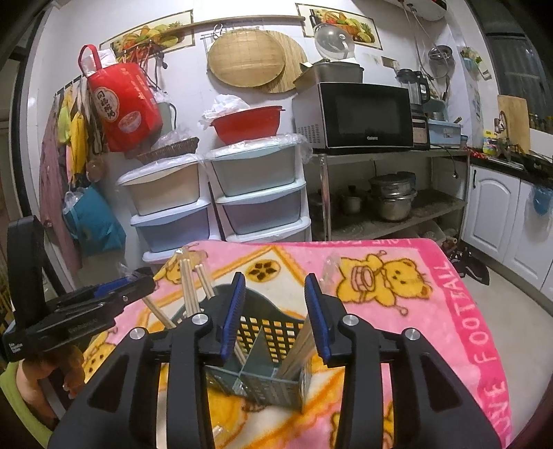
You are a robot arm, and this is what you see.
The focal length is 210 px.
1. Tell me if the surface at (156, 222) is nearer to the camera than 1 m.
Yes
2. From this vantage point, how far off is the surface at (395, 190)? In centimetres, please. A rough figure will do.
About 85 cm
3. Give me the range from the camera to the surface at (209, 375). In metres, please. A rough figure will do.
About 0.20 m
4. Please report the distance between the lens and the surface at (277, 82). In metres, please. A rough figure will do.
About 0.88 m
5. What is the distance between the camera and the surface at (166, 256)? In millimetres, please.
About 744 mm
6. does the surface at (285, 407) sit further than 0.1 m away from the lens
Yes
